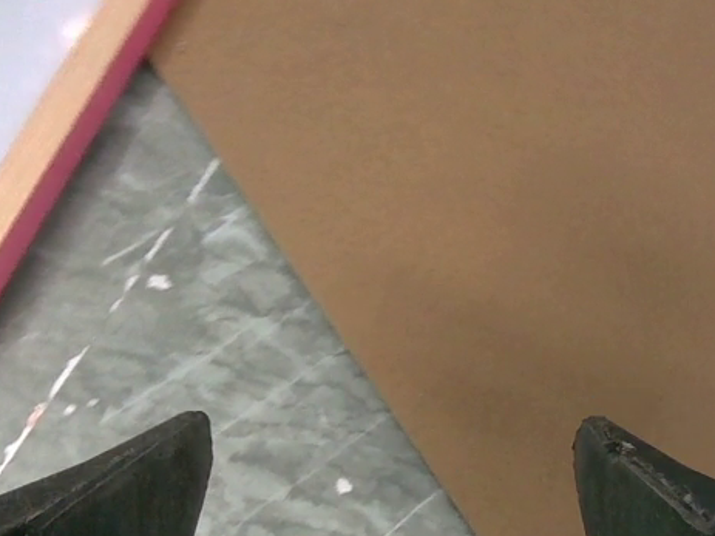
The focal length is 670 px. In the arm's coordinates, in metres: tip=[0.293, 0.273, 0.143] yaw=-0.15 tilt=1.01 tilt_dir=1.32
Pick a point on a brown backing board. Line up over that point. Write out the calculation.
Brown backing board: at (595, 186)
Where the gripper would land: (357, 432)
Offset right in the image ~ 0.109 m
Offset up in the image ~ 0.115 m
Image right, in the arm's axes = (cos(yaw), sin(yaw)) = (cos(-0.15), sin(-0.15)) = (0.989, -0.149)
Image up, in the arm's axes = (-sin(yaw), cos(yaw)) = (0.149, 0.989)
Move = offset right * image right + offset up * image up = 0.109 * (0.989, -0.149) + 0.115 * (0.149, 0.989) = (0.125, 0.097) m
Target = tip + move = (0.293, 0.273) + (0.125, 0.097) = (0.418, 0.370) m
Distance to move = sqrt(0.125**2 + 0.097**2) = 0.158 m
Already lined up (within 0.02 m)? 0.158 >= 0.02, so no
